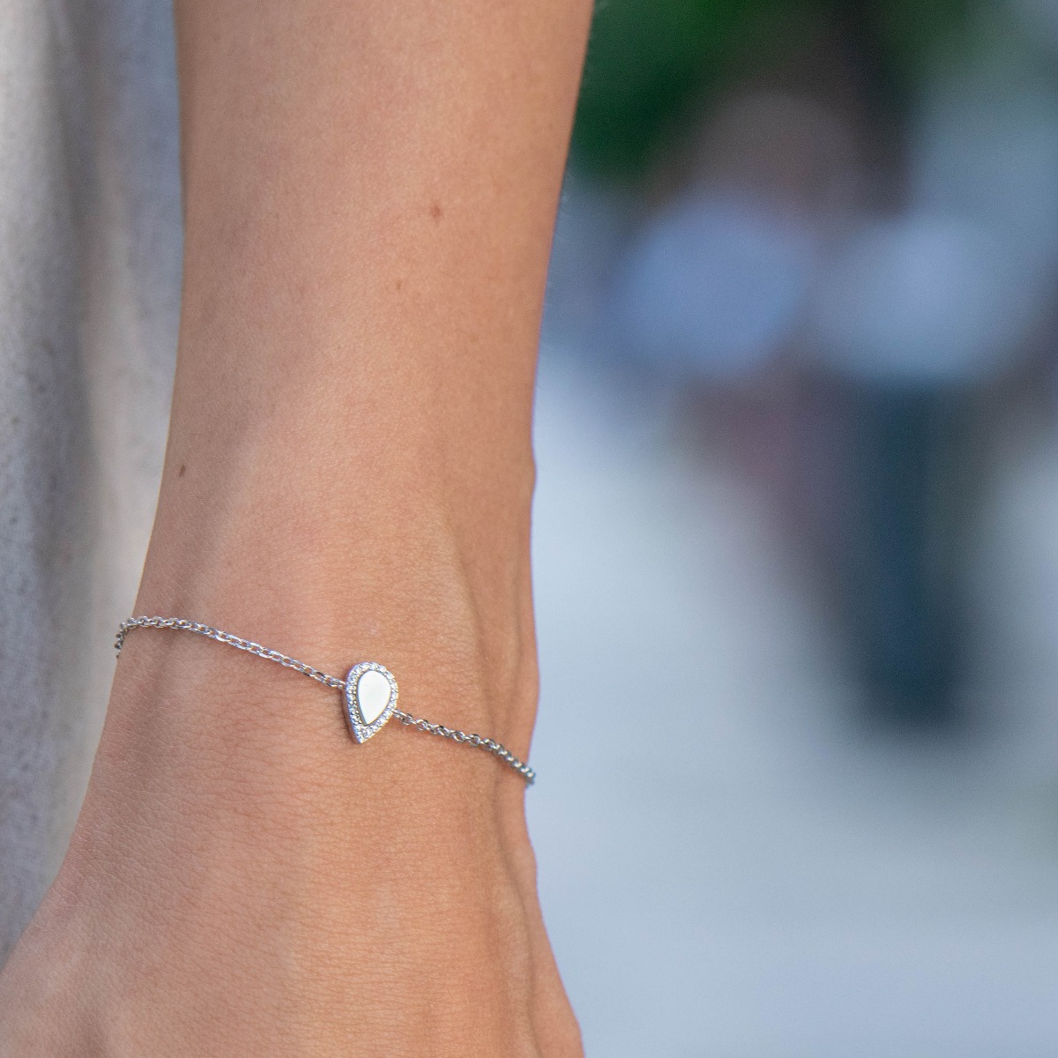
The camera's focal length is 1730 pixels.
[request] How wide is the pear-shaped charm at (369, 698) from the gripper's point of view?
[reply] 0.007 meters.
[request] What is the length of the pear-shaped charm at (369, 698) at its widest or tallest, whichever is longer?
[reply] 0.011 meters.
